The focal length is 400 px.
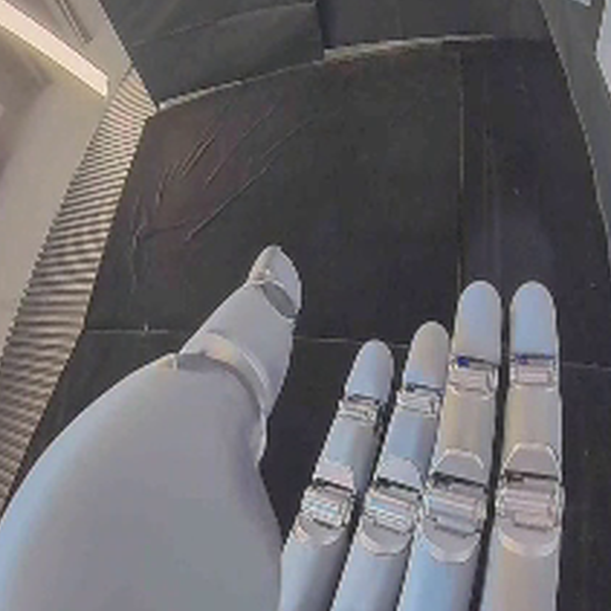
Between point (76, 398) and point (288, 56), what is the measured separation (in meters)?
1.069

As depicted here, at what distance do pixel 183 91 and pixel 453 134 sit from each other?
966 millimetres

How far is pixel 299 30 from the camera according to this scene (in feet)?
3.801

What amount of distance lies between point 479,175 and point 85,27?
82.17 inches

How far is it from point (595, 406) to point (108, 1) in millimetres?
1612

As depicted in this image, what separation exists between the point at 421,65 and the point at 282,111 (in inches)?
16.34

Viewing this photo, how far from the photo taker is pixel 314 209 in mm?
937

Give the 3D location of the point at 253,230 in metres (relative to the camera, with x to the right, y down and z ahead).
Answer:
(-0.127, -0.152, 0.974)

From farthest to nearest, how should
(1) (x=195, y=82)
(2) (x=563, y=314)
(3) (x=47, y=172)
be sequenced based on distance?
(3) (x=47, y=172) > (1) (x=195, y=82) > (2) (x=563, y=314)

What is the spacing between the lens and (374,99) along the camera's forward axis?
3.429ft

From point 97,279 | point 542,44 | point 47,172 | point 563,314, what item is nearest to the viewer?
point 563,314

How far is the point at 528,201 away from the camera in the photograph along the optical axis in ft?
2.527

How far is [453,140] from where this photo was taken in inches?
35.41

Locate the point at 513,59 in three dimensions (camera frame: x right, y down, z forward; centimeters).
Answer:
(58.7, -56.8, 98.1)

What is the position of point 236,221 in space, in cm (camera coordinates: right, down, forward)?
(-17.6, -17.7, 100.8)

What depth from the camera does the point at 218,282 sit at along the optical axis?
3.085 ft

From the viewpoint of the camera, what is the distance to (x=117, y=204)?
1287mm

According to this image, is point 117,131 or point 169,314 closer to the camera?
point 169,314

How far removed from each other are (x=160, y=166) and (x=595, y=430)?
4.259 ft

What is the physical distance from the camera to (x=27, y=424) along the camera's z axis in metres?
0.995

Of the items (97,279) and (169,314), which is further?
(97,279)

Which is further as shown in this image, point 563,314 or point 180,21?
point 180,21

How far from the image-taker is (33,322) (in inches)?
47.07
